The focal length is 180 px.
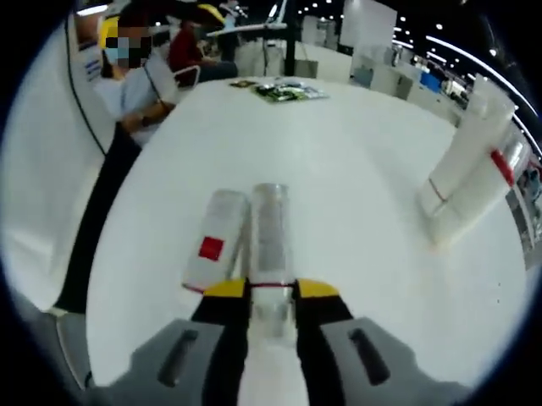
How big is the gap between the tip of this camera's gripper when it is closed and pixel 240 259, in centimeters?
3.8

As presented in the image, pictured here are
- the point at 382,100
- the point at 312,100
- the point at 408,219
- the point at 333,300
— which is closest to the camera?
the point at 333,300

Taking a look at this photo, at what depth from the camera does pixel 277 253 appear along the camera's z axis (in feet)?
0.368

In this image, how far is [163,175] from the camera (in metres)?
0.188

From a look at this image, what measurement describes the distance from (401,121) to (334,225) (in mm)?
383

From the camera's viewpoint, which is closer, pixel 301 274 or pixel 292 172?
pixel 301 274

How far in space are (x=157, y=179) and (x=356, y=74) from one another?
4520 mm

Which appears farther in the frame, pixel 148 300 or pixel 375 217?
pixel 375 217

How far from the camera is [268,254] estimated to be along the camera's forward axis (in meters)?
0.112

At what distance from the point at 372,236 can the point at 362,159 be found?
0.114m

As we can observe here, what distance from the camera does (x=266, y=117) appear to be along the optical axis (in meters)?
0.267

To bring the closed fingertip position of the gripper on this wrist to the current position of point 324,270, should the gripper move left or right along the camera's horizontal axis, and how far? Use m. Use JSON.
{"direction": "right", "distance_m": 0.030}

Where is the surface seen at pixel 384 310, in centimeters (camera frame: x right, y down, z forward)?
(9.3, 9.1, 10.3)

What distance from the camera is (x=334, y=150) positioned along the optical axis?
21.8 cm

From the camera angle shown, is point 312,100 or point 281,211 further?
point 312,100

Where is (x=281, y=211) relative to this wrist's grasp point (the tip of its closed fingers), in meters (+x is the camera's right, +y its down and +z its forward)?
(-0.004, -0.047, 0.003)

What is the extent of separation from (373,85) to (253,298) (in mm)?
3837

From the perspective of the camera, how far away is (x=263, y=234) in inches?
4.71

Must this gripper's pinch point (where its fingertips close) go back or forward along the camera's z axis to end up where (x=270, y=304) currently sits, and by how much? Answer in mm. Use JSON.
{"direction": "back", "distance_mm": 31}

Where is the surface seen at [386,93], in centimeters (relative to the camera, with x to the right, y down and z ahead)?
(220.2, -207.8, 240.9)

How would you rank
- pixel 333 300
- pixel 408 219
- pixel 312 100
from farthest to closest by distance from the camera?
pixel 312 100, pixel 408 219, pixel 333 300

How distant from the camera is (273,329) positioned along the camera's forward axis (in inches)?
3.74

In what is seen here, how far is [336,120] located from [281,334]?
12.32 inches

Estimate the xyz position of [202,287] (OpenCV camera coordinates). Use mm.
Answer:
(-45, 55, 98)

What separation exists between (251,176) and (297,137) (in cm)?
9.6

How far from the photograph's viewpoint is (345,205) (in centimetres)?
16.7

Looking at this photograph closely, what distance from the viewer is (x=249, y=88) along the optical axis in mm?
367
